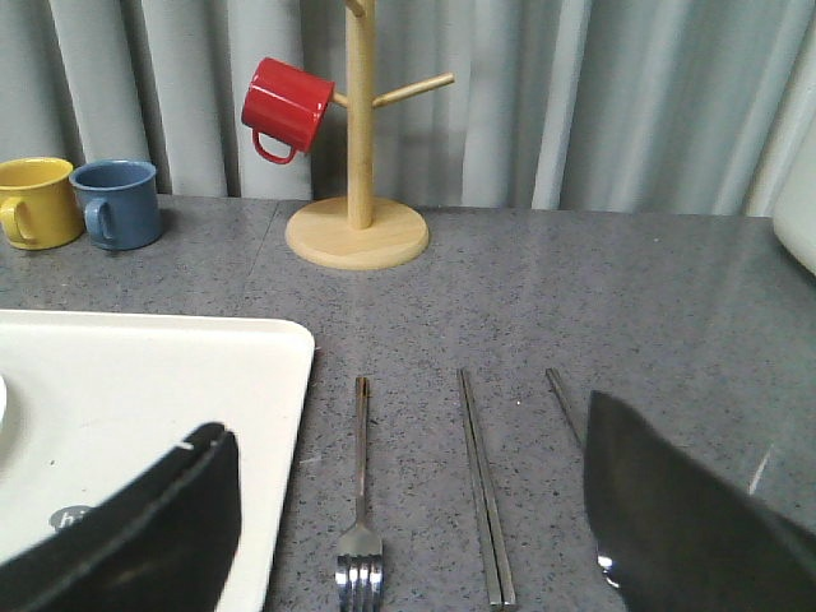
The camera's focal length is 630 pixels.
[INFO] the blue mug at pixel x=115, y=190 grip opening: 2.7 inches.
